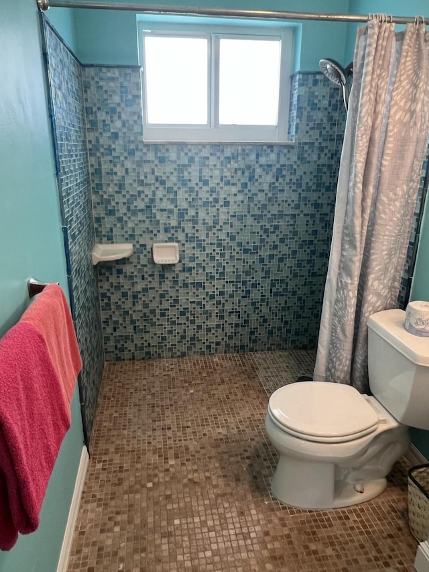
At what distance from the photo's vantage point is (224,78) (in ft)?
8.83

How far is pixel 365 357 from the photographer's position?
2.11 m

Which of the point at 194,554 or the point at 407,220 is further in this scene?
the point at 407,220

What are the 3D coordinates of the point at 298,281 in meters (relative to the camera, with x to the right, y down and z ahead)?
(0.57, -0.03, 2.95)

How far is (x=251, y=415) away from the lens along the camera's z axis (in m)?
2.40

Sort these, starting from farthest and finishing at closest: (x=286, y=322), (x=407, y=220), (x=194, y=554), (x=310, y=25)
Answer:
1. (x=286, y=322)
2. (x=310, y=25)
3. (x=407, y=220)
4. (x=194, y=554)

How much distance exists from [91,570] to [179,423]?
2.83 feet

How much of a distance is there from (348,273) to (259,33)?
162 cm

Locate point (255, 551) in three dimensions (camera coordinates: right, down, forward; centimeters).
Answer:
(15, 99, 162)

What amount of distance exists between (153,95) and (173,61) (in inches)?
9.1

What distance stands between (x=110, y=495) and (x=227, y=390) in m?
0.96

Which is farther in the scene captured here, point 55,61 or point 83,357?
point 83,357

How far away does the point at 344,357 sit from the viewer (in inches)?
82.6

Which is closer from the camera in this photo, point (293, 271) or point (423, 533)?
point (423, 533)

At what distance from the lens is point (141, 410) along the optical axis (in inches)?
96.0

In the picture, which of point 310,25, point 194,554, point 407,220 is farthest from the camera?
point 310,25

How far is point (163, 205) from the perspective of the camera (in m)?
2.66

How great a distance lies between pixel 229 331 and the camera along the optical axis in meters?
2.99

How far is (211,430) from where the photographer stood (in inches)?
89.2

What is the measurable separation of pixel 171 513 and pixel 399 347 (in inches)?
44.6

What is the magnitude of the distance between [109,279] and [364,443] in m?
1.77

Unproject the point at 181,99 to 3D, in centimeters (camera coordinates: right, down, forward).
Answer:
(-20, -115, 269)

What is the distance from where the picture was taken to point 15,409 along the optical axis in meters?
0.83
